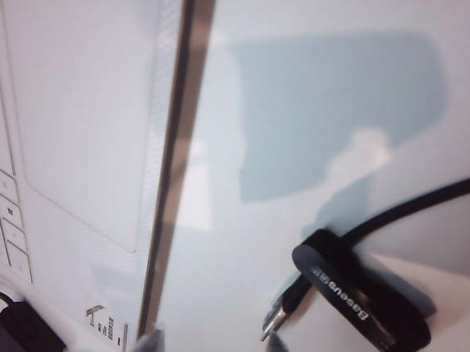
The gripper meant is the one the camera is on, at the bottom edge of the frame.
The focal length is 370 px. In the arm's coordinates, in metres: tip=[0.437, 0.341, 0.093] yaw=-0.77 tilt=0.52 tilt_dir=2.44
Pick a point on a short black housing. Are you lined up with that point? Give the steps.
Short black housing: at (277, 315)
Spot straight below the gripper: (291, 237)
Offset right in the picture ≈ 0.001 m
Offset up in the picture ≈ -0.030 m
Picture right, in the arm's axes = (cos(yaw), sin(yaw)) = (cos(-0.77), sin(-0.77)) = (0.718, -0.696)
Picture up, in the arm's axes = (-sin(yaw), cos(yaw)) = (0.696, 0.718)
Move = offset right * picture right + offset up * picture up = 0.001 * (0.718, -0.696) + (-0.030) * (0.696, 0.718) = (-0.020, -0.022) m
New position = tip + move = (0.437, 0.341) + (-0.020, -0.022) = (0.417, 0.319) m
Length of the move = sqrt((-0.020)^2 + (-0.022)^2) = 0.030 m
Lined up (within 0.02 m)? 0.030 >= 0.02, so no
